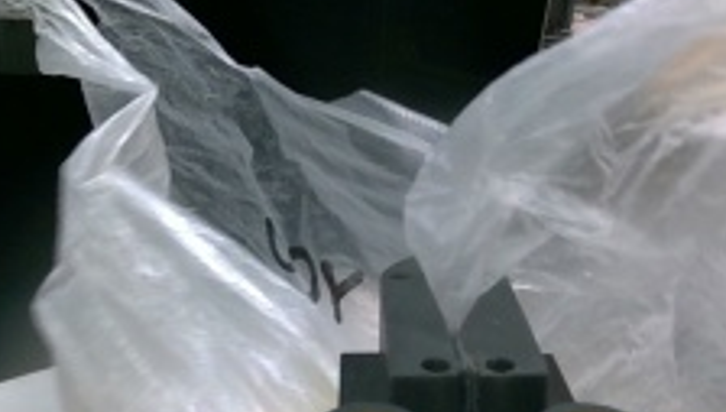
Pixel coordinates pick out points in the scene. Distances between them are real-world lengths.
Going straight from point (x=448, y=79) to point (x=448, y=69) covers 2.1 cm.
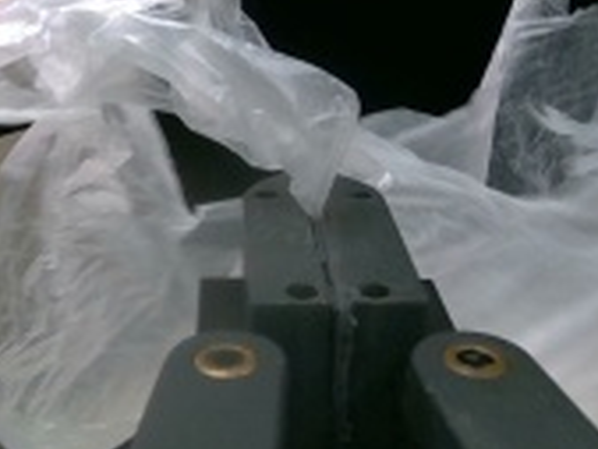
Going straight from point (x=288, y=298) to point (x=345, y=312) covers 0.6 cm.
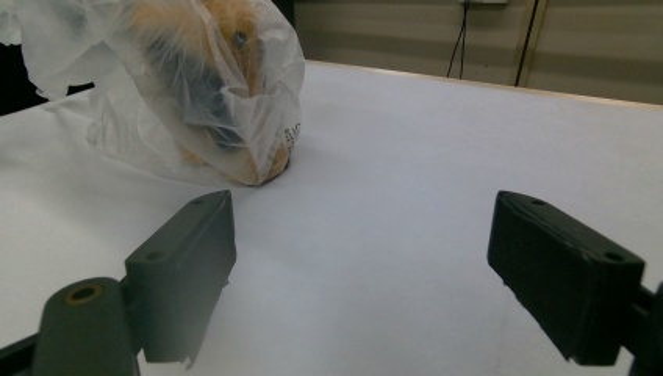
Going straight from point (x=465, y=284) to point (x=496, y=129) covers 20.0 cm.
